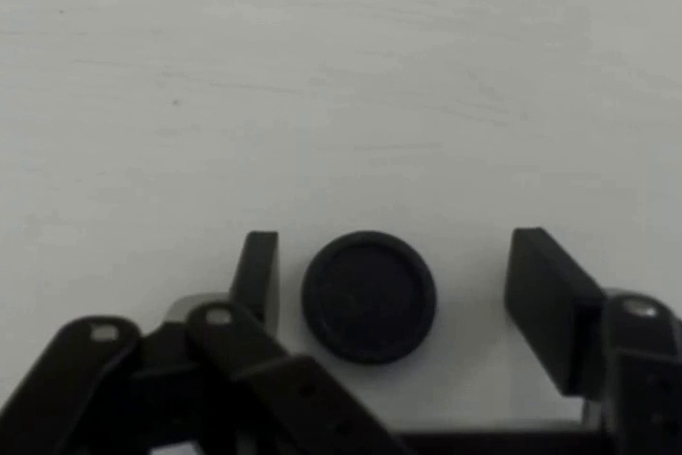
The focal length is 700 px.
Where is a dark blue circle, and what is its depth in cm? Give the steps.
Pixel: (368, 297)
Endpoints: (300, 298), (436, 298)
Size in the image = 436 - 300 = 136 px
True size ~ 3.1 cm
Distance = focal length * true size / size in the image = 700 * 3.1 / 136 = 16.0 cm
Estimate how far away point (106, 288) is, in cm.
16.8
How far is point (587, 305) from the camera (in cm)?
13.3
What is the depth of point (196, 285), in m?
0.169
